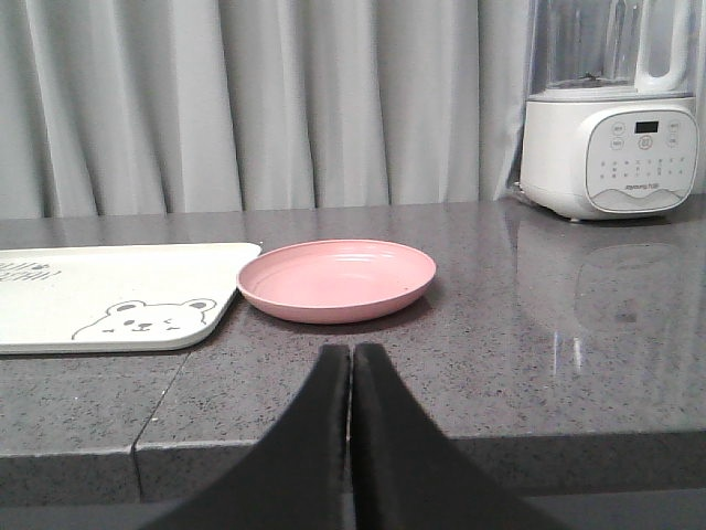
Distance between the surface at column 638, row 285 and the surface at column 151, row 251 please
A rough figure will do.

From the surface at column 638, row 285 to the surface at column 151, row 251 it is 562 millimetres.

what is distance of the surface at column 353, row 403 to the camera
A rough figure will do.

The camera's distance to the surface at column 353, row 403 comes out to 98 millimetres.

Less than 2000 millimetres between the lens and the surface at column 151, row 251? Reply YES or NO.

YES

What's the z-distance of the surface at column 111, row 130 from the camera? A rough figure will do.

The surface at column 111, row 130 appears at a camera distance of 931 millimetres.

